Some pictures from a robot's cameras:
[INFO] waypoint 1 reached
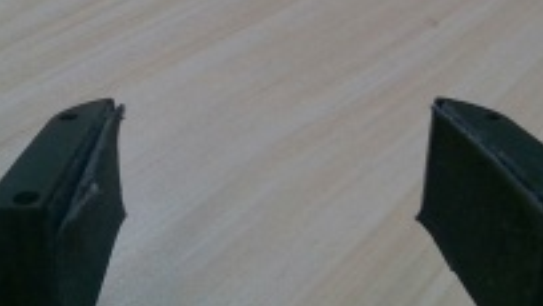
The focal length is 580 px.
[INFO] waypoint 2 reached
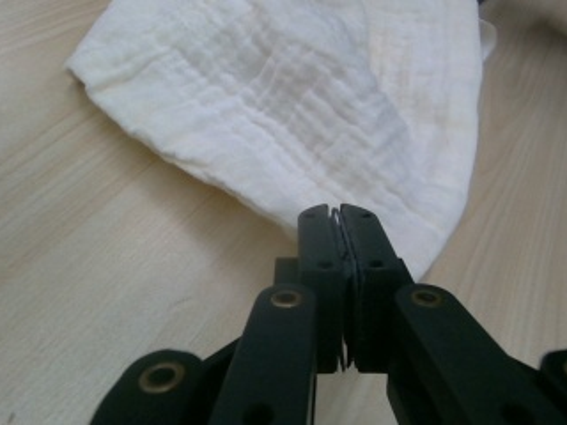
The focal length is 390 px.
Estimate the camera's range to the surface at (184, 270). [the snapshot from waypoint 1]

15.9 centimeters

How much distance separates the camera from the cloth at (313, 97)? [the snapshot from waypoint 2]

13.2 centimeters

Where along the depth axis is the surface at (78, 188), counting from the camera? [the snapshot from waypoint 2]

13.6 centimeters

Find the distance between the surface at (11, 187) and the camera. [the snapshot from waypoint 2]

13.0 centimeters

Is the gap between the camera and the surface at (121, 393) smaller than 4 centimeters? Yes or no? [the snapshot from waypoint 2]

no

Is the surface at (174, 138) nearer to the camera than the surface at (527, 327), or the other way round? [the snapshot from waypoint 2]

the surface at (174, 138)

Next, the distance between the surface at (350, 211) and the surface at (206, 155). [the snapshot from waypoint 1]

4.9 centimeters

